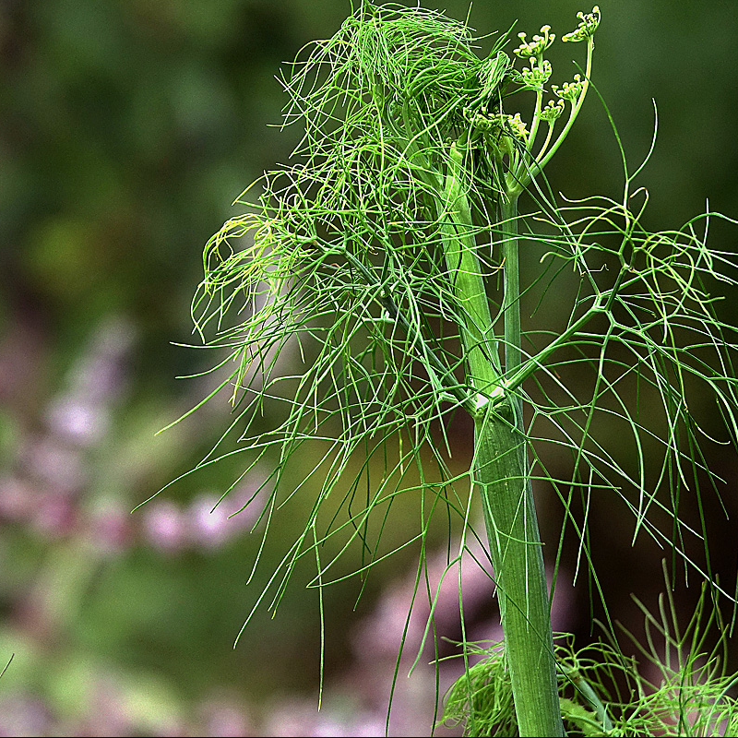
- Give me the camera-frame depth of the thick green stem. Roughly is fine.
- approximately 0.38 metres
